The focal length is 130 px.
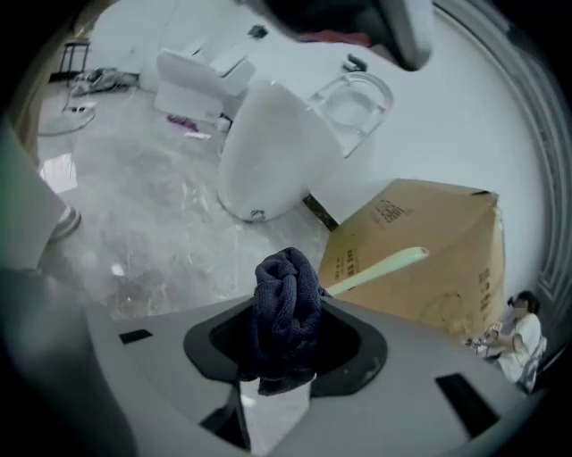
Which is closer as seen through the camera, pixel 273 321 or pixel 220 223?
pixel 273 321

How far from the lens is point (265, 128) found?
268 millimetres

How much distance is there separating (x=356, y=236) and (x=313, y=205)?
0.536m

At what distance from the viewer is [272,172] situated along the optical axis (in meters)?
0.365

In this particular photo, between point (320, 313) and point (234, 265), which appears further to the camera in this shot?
point (234, 265)

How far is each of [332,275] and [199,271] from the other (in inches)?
17.88

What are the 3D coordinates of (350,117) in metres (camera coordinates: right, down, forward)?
(0.344, -0.606, 0.560)

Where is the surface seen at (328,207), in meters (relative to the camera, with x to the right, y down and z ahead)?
(0.327, -0.175, 1.024)

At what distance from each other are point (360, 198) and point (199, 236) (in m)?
0.998

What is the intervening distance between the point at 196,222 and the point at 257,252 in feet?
0.749

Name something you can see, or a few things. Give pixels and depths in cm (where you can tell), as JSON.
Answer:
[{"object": "cloth", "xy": [286, 304], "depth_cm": 8.0}, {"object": "brush handle", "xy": [380, 267]}]

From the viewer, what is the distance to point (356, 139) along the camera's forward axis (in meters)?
0.554

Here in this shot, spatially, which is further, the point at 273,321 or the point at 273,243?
the point at 273,243

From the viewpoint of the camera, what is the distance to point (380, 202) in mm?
667

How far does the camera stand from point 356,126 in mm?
530

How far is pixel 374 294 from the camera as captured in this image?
0.284 m

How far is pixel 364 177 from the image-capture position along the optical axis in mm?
839

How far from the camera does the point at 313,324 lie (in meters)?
0.078
